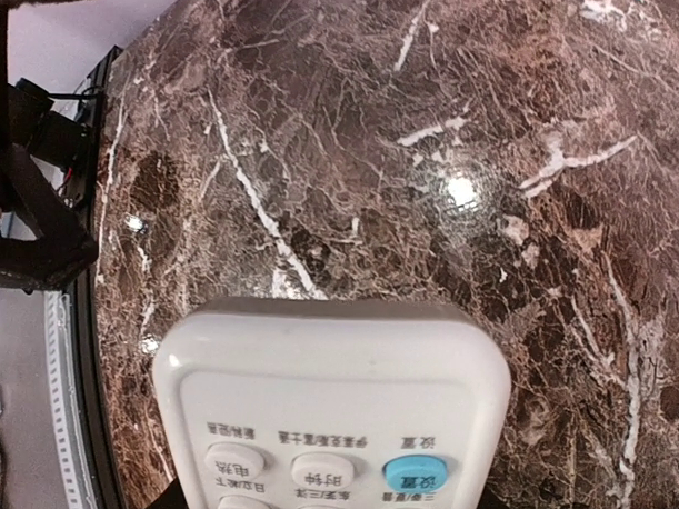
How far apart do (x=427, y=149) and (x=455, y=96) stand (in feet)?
0.123

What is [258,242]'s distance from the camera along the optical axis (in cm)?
23.0

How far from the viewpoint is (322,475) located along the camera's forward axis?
1.89 inches

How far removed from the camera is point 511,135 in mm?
175

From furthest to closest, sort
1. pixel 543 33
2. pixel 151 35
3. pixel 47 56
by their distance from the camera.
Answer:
1. pixel 47 56
2. pixel 151 35
3. pixel 543 33

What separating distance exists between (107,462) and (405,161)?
33.2 cm

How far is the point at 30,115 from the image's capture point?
12.30 inches

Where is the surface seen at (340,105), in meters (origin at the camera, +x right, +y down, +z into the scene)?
(0.001, -0.095, 0.229)

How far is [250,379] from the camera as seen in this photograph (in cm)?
4.6

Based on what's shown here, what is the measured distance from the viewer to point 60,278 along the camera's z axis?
65 millimetres

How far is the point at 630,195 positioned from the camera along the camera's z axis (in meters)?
0.142

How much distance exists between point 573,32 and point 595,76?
0.035m

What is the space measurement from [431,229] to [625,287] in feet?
0.321

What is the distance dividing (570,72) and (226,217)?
0.759 feet

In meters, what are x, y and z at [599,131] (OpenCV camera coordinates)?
(0.131, -0.061, 0.154)

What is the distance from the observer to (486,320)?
0.162 m

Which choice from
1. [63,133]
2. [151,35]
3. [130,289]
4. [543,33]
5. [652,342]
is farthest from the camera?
[151,35]

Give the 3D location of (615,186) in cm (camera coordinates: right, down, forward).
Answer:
(13.0, -3.2, 14.6)

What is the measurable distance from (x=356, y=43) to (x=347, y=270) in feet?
0.524

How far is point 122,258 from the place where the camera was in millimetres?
298

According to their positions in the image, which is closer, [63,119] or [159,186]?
[159,186]

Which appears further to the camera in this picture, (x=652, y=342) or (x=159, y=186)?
(x=159, y=186)

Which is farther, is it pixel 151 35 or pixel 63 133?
pixel 151 35
